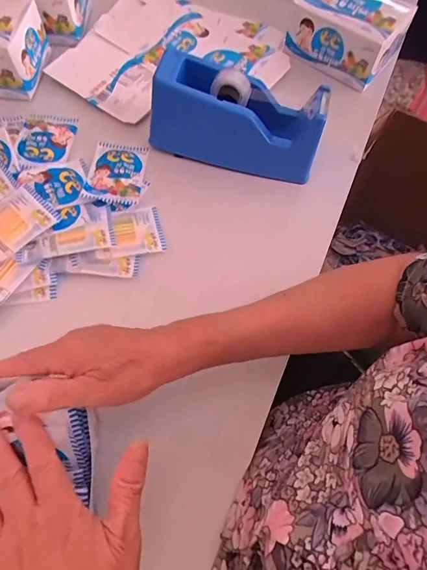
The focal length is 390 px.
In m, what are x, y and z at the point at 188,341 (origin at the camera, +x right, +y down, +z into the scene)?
(-0.019, 0.043, 0.299)

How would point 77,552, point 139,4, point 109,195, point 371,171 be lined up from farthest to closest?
point 371,171 > point 139,4 > point 109,195 > point 77,552

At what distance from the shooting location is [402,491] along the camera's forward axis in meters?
0.20

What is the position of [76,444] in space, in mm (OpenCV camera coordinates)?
(-101, 117, 289)

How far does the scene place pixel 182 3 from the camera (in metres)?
0.61

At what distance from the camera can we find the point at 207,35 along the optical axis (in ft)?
1.93

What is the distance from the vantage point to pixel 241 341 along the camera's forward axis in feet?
1.03

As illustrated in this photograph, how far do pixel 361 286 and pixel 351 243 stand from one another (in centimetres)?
87.4

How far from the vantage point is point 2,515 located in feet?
0.81

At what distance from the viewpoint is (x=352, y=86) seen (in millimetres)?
575

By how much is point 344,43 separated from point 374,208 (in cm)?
66.9

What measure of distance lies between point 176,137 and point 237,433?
36.3 centimetres

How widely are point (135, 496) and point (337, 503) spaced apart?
0.13m

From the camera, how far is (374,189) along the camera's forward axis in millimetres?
1072

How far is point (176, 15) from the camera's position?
606 millimetres

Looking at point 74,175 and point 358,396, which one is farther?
point 74,175

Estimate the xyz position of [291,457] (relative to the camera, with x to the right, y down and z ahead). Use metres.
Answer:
(0.064, 0.142, 0.324)

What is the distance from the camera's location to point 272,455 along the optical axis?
1.118ft

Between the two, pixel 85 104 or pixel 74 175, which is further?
pixel 85 104

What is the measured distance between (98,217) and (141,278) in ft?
0.28

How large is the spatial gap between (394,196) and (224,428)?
0.87 m

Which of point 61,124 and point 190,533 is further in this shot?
point 61,124

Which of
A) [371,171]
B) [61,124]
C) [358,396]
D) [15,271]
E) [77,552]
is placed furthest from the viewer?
[371,171]
